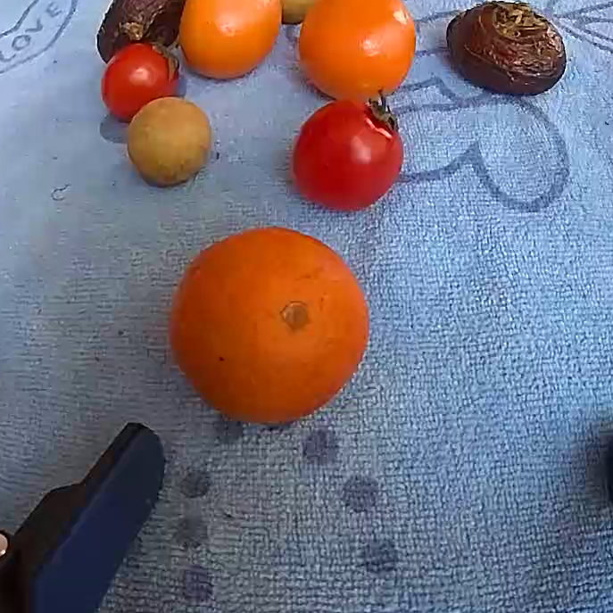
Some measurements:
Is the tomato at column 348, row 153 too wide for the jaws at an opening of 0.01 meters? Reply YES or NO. YES
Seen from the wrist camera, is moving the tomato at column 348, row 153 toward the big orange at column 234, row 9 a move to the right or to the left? Left
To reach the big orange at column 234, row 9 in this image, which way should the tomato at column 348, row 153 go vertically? Up
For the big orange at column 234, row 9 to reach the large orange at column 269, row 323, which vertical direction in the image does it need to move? Down
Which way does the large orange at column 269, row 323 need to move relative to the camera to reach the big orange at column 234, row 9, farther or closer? Farther
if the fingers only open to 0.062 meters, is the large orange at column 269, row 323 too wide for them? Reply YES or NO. NO
